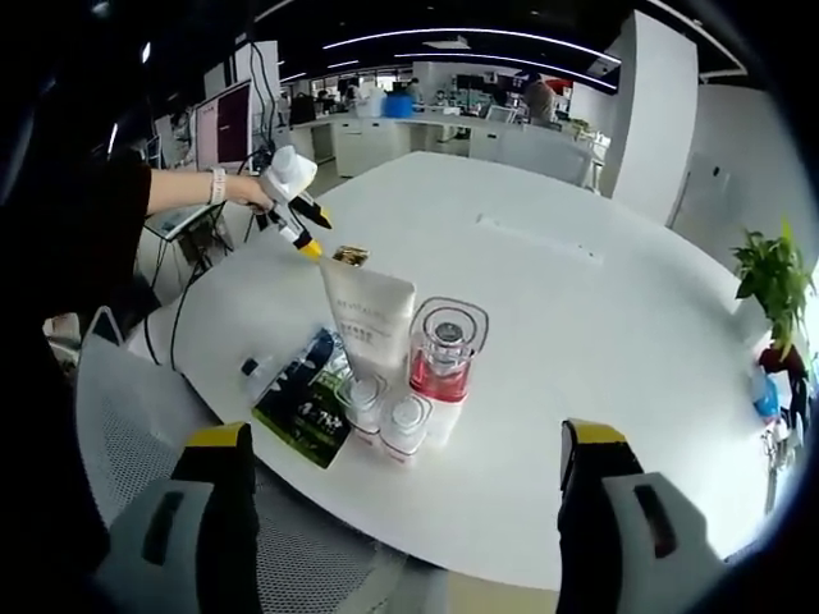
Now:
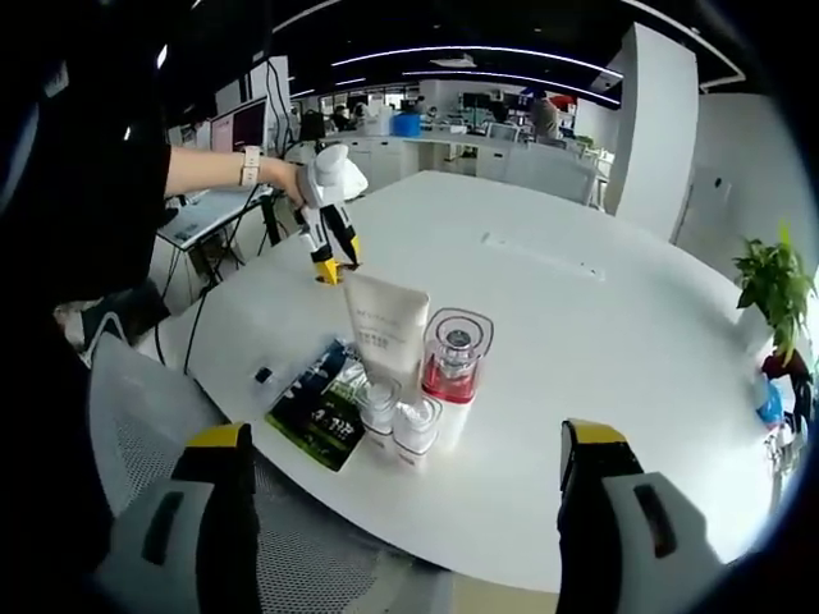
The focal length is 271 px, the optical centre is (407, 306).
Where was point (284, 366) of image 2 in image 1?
[270, 357]
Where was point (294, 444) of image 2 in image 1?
[282, 439]
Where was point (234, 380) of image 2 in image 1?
[221, 373]
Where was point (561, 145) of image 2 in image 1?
[556, 127]
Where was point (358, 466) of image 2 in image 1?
[348, 462]
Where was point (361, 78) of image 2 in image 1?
[354, 61]
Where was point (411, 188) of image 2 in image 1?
[402, 170]
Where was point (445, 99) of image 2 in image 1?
[438, 80]
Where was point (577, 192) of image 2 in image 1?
[573, 174]
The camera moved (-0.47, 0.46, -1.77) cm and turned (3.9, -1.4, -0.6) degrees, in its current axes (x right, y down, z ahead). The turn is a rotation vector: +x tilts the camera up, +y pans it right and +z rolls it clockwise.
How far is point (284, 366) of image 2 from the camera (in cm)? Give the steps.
In image 1: (270, 357)
Lens distortion: too large to triangulate
Depth ≈ 32.8 cm
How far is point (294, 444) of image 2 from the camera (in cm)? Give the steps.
In image 1: (282, 439)
Lens distortion: too large to triangulate
Depth ≈ 24.6 cm
